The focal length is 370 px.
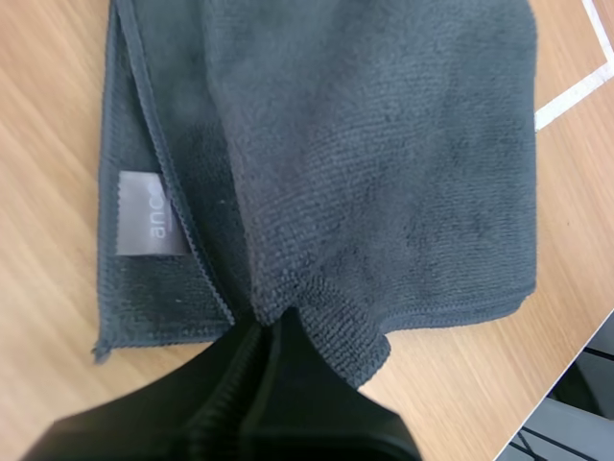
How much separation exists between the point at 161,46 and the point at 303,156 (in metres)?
0.081

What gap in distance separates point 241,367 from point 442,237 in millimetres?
131

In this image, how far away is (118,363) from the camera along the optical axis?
5.52 inches

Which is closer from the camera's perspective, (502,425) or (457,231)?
(457,231)

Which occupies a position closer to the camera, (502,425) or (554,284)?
(502,425)

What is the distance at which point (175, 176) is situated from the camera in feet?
0.490

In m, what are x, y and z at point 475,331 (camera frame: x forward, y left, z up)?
(0.211, -0.092, -0.059)

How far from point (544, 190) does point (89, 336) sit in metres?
0.266

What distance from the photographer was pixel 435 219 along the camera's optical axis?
0.179 m

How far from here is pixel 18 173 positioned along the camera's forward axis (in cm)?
13.2

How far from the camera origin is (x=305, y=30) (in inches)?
6.02

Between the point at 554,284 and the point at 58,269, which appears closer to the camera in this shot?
the point at 58,269

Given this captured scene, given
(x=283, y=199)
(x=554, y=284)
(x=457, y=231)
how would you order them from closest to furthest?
1. (x=283, y=199)
2. (x=457, y=231)
3. (x=554, y=284)

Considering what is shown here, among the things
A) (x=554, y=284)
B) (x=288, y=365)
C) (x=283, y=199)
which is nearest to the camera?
(x=288, y=365)

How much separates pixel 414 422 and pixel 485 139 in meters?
0.148

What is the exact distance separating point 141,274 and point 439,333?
15.2 centimetres

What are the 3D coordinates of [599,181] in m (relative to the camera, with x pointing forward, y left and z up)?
(0.267, -0.207, 0.034)

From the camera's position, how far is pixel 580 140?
263 mm

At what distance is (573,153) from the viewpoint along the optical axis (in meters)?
0.258

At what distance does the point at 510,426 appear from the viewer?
0.710 ft

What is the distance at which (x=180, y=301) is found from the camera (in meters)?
0.149

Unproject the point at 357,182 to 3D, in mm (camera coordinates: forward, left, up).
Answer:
(128, -15, 16)

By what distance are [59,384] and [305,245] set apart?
10.3 centimetres
